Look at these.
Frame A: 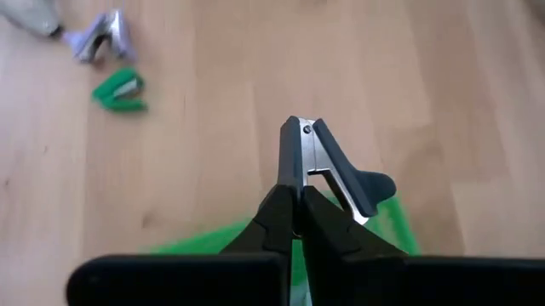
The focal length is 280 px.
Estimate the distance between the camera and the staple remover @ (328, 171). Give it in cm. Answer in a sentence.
From the viewpoint of this photo, the staple remover @ (328, 171) is 12.0 centimeters away.
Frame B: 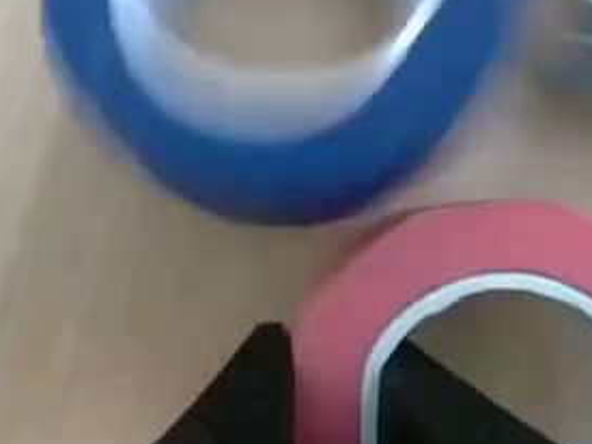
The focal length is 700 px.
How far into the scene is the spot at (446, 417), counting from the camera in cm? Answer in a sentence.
The estimated depth of the spot at (446, 417) from the camera is 7.4 centimeters.
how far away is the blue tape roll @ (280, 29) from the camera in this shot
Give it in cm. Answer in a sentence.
In camera coordinates, the blue tape roll @ (280, 29) has a depth of 11.9 centimeters.
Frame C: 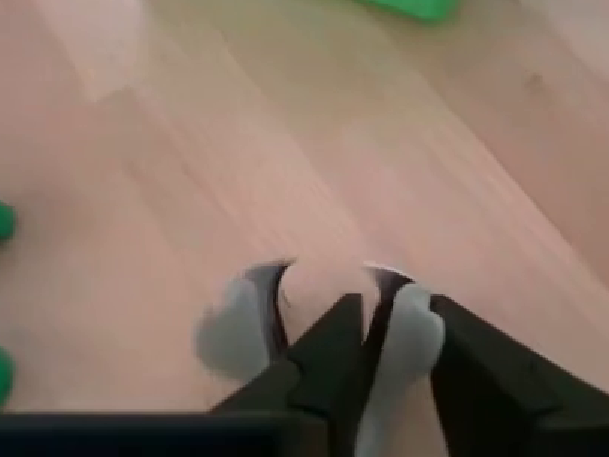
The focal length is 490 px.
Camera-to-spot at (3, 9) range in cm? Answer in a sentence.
The distance between the lens and the spot at (3, 9) is 18.0 centimeters.
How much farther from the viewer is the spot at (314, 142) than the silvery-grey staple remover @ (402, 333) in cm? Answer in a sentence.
Taking the silvery-grey staple remover @ (402, 333) as the reference, the spot at (314, 142) is farther away by 2.9 centimeters.
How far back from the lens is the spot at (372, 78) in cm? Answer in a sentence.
Measured from the camera, the spot at (372, 78) is 15.5 centimeters away.
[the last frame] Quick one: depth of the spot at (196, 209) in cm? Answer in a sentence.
The distance from the camera to the spot at (196, 209) is 14.2 centimeters.
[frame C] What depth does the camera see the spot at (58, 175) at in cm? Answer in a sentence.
The camera's distance to the spot at (58, 175) comes out to 15.1 centimeters.
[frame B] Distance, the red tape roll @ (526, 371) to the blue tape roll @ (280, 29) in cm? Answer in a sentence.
The segment joining the red tape roll @ (526, 371) and the blue tape roll @ (280, 29) has a length of 7.0 centimeters.
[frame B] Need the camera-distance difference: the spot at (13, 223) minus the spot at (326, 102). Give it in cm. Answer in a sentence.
The depth of the spot at (13, 223) exceeds that of the spot at (326, 102) by 2.9 centimeters.
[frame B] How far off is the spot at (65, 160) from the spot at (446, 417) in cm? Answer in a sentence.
The Euclidean distance from the spot at (446, 417) to the spot at (65, 160) measures 7.5 centimeters.
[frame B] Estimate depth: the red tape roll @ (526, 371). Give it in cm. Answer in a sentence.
Looking through the camera, the red tape roll @ (526, 371) is about 11.4 centimeters away.
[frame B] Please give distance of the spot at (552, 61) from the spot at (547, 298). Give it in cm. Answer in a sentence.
The estimated distance from the spot at (547, 298) to the spot at (552, 61) is 4.8 centimeters.
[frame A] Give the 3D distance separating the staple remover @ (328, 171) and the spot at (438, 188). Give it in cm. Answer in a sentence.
A string stretched from the staple remover @ (328, 171) to the spot at (438, 188) would measure 13.2 centimeters.
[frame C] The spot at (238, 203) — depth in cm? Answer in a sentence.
The depth of the spot at (238, 203) is 14.2 centimeters.
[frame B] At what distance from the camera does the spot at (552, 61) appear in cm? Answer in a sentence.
The spot at (552, 61) is at a depth of 12.4 centimeters.
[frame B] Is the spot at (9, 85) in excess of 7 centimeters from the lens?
Yes
